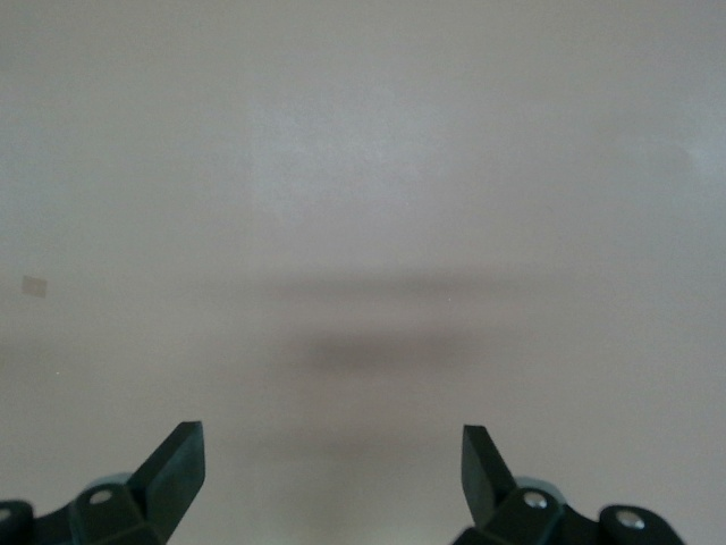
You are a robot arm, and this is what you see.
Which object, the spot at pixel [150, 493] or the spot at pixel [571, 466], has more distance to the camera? That's the spot at pixel [571, 466].
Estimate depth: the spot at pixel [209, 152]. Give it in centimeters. Around 53.4 centimetres.
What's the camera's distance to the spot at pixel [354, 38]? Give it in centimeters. Approximately 51.7 centimetres.
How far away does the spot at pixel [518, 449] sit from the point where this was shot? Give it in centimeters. 59.2 centimetres.
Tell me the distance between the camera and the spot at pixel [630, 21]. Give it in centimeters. 51.9 centimetres.
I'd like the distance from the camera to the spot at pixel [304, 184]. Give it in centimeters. About 54.0 centimetres from the camera.
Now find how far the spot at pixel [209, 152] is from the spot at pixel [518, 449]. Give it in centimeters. Approximately 55.7 centimetres.
